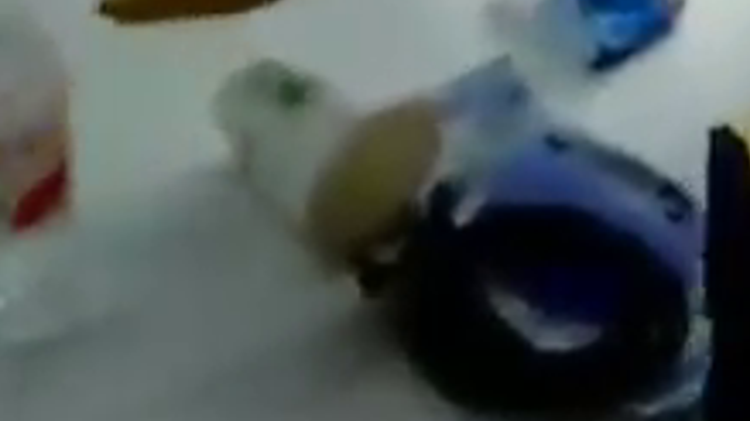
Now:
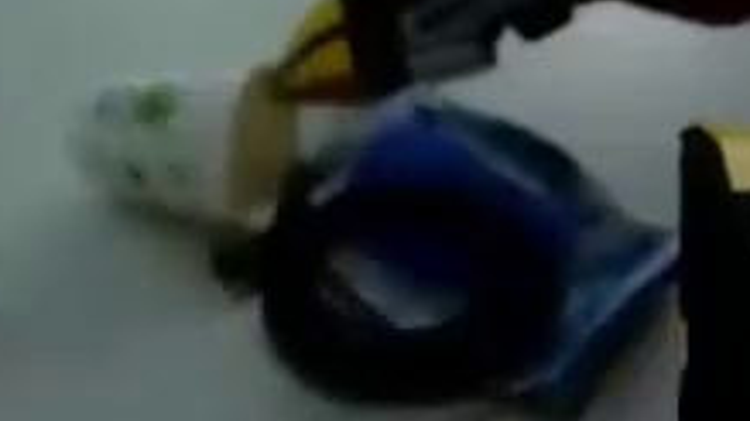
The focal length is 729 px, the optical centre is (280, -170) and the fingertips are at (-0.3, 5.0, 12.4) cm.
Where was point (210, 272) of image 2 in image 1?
[349, 280]
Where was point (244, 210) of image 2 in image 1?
[381, 222]
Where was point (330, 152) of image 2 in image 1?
[465, 172]
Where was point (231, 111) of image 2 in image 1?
[367, 125]
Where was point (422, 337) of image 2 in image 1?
[559, 359]
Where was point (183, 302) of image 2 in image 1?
[317, 310]
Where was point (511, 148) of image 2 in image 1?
[636, 182]
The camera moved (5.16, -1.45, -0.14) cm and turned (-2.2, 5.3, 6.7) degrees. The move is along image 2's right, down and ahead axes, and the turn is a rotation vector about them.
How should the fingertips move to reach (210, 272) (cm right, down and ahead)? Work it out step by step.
Match in image 1: (349, 280)
Lens distortion: too large to triangulate
Depth ≈ 25.9 cm
Right of the camera ≈ -2.9 cm
Down from the camera ≈ 18.2 cm
Offset = (right, down, depth) − fingertips = (-2.9, 18.2, 25.9) − (-0.3, 5.0, 12.4) = (-2.6, 13.2, 13.5) cm
Between the fingers? no
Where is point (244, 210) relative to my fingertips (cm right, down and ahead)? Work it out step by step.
Match in image 1: (381, 222)
Lens distortion: too large to triangulate
Depth ≈ 26.3 cm
Right of the camera ≈ -1.4 cm
Down from the camera ≈ 15.2 cm
Offset = (right, down, depth) − fingertips = (-1.4, 15.2, 26.3) − (-0.3, 5.0, 12.4) = (-1.1, 10.2, 13.9) cm
Between the fingers? no
